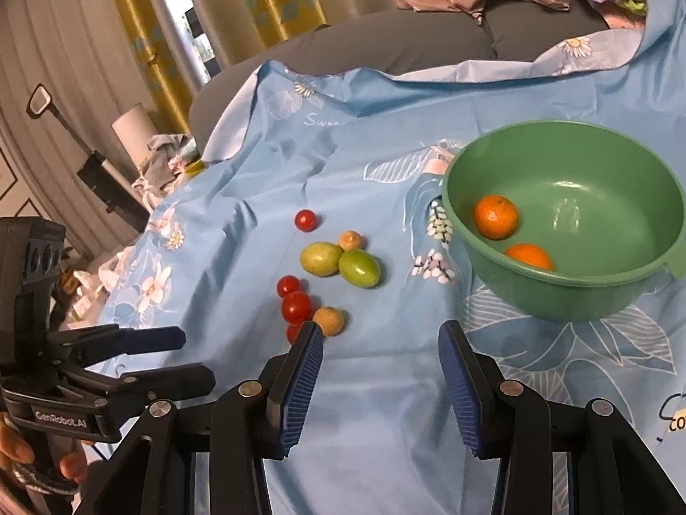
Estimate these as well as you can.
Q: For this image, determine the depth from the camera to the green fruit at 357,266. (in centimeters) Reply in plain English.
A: Roughly 27.7 cm from the viewpoint.
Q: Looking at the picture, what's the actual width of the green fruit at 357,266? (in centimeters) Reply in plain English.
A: Approximately 3.0 cm.
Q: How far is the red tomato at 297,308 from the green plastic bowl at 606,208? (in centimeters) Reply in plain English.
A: Just about 31.0 cm.
